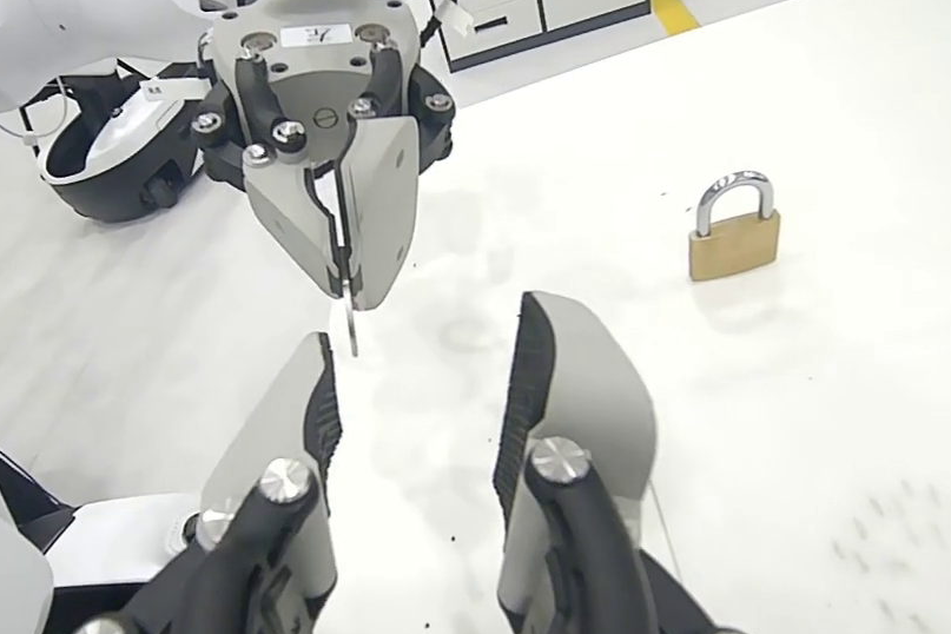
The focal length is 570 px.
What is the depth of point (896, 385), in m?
0.237
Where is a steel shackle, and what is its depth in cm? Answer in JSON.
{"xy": [743, 176], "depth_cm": 26.9}
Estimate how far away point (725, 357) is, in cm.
27.8
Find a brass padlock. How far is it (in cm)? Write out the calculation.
Position in the image: (732, 245)
Edge pixels: (695, 226), (779, 226)
Size in pixels = 779 − 695 = 84 px
True size ≈ 4.3 cm
Depth = focal length × true size ÷ size in pixels = 570 × 4.3 ÷ 84 = 29.2 cm
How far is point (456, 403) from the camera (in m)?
0.324
